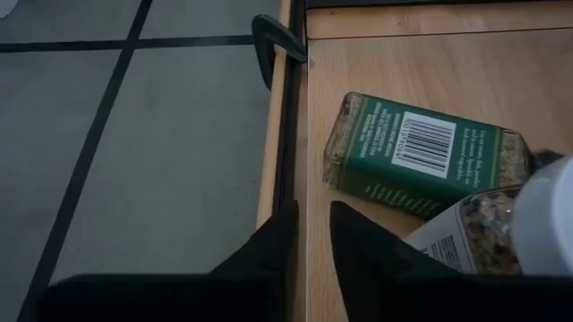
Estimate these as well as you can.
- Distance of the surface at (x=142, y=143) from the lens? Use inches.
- 51.3 inches
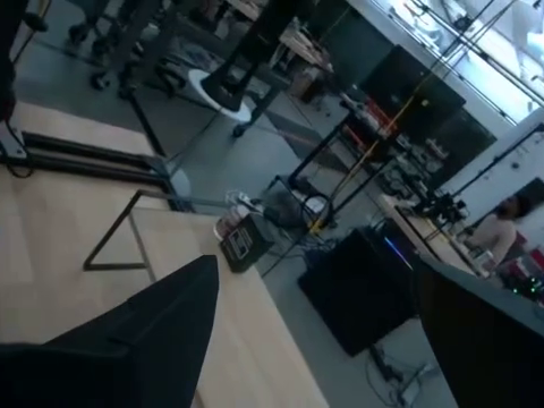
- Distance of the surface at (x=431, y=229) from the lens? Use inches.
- 100.4 inches
